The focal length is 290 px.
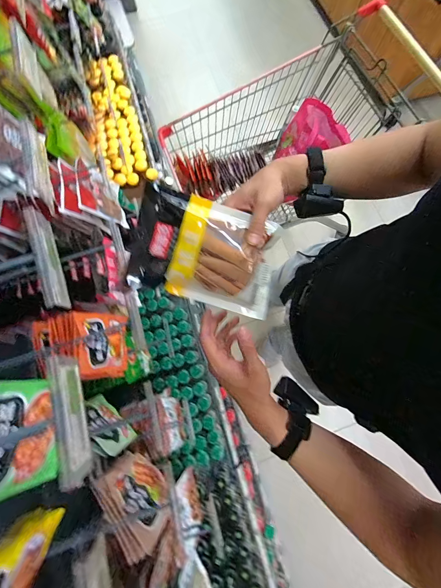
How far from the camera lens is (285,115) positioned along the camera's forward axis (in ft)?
3.318

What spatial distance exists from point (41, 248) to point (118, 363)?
40.8 centimetres

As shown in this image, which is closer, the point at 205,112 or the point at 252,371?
the point at 252,371

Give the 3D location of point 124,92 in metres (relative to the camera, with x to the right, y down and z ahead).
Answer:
(-0.416, -0.885, 1.147)

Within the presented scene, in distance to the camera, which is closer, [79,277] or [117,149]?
[79,277]

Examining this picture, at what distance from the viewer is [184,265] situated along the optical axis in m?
0.379

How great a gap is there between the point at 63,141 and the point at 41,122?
0.379ft

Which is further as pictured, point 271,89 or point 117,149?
point 117,149

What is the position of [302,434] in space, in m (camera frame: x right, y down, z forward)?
(0.114, 0.185, 0.422)

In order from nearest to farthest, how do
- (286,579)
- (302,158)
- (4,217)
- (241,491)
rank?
(302,158) → (4,217) → (241,491) → (286,579)

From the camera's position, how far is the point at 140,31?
1848 mm

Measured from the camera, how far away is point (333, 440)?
43.1 centimetres

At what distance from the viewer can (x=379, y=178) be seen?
0.405 metres

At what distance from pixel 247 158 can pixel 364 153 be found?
77.0 cm

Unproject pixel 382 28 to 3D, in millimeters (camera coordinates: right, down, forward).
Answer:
(519, -853, 782)

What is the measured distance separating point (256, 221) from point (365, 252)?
25.0 cm

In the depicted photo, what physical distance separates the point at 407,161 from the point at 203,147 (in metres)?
0.811

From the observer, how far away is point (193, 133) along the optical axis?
94.7 centimetres

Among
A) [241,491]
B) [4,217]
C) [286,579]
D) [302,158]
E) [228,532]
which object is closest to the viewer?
[302,158]

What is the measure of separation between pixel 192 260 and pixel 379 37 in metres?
1.071

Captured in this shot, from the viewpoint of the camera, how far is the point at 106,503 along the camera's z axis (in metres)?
0.497

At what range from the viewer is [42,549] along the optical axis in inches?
15.17

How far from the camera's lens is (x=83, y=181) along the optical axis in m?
0.623
